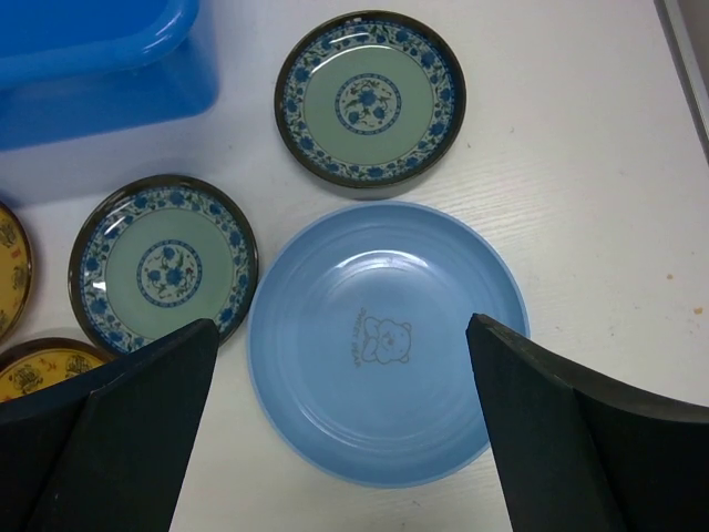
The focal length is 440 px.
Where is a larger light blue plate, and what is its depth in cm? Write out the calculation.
Location: (366, 304)
Endpoints: (334, 475), (429, 209)
Apparent size = √((429 − 334)² + (475 − 209)²) = 282 px
Real size ≈ 20.6 cm
Depth = focal length × real size ÷ apparent size = 440 × 20.6 ÷ 282 = 32.1 cm
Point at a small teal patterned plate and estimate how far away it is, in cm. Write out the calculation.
Location: (163, 259)
Endpoints: (69, 274), (256, 249)
Apparent size = √((256 − 69)² + (274 − 249)²) = 189 px
Real size ≈ 15.3 cm
Depth = focal length × real size ÷ apparent size = 440 × 15.3 ÷ 189 = 35.6 cm
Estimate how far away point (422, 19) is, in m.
0.38
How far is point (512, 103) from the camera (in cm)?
36.7
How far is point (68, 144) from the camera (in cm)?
37.9
